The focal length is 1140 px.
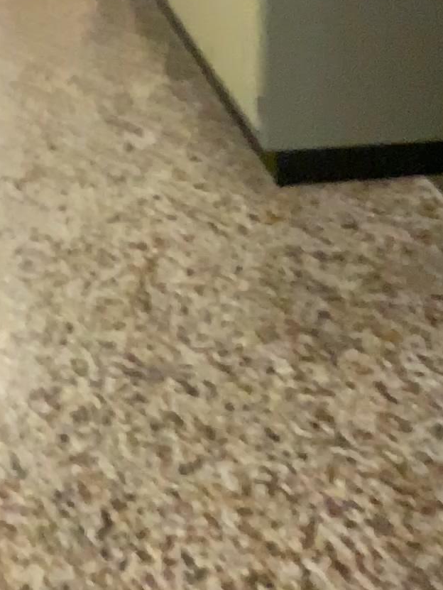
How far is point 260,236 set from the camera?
267cm

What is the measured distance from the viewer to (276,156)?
2.84 m

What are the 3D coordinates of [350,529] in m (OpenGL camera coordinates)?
(0.20, -0.37, -1.83)

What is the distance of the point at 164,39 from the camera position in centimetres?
387

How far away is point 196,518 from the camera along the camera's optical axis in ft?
6.08

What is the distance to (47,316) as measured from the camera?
7.87 ft

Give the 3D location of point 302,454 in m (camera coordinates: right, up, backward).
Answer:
(0.14, -0.27, -1.99)

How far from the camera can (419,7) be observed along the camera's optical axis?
267 cm

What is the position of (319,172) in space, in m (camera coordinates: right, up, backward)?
(0.24, 0.31, -2.88)

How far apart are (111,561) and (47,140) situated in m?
1.68

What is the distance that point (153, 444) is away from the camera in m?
2.02

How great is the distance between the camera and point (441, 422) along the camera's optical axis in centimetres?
206

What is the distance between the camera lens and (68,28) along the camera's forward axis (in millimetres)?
4050
